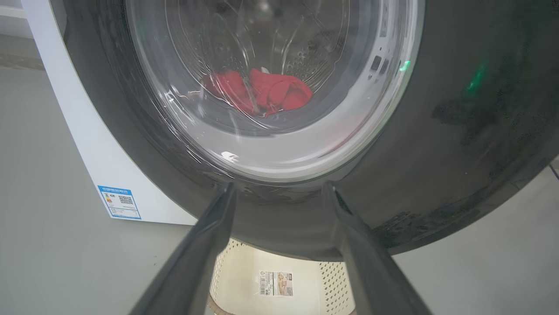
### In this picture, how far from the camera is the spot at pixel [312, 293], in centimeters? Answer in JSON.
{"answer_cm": 48.4}

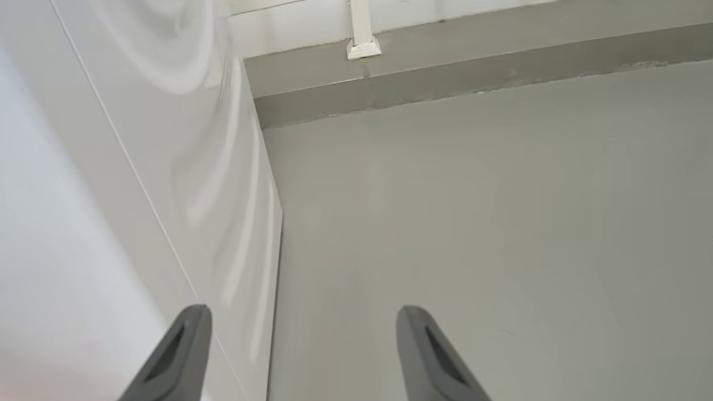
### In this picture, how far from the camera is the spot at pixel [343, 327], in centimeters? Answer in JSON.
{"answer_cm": 62.2}

